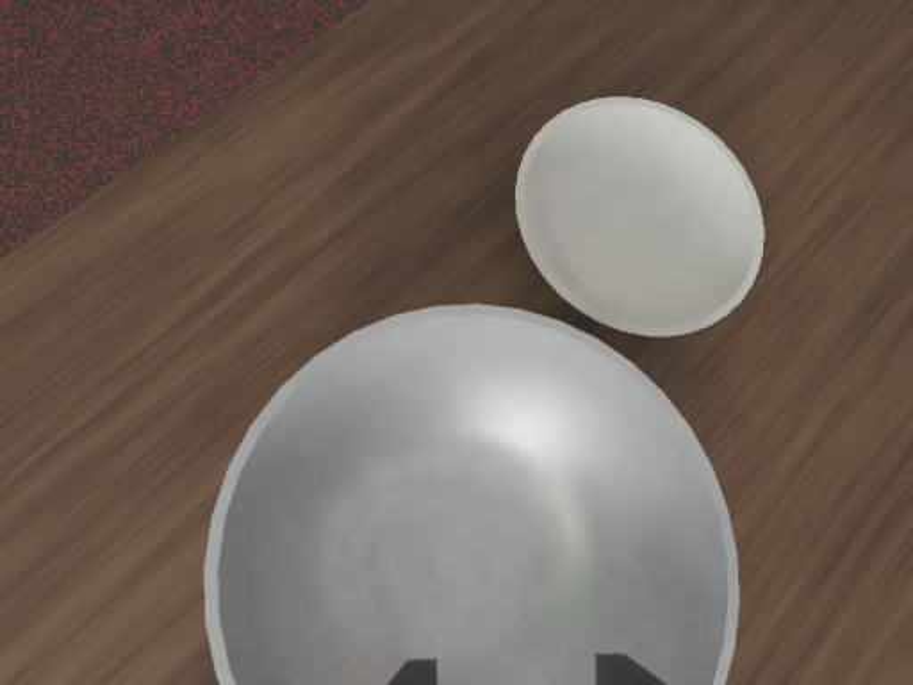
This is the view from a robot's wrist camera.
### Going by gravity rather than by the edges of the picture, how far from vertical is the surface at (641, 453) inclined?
Around 22 degrees.

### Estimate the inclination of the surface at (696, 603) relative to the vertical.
Around 17 degrees.

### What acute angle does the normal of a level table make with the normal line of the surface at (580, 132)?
Around 51 degrees.

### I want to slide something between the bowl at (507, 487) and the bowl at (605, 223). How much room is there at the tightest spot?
Around 29 mm.

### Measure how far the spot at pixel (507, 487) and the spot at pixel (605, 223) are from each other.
Around 103 mm.

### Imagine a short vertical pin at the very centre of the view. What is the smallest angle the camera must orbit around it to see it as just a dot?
Around 20 degrees.

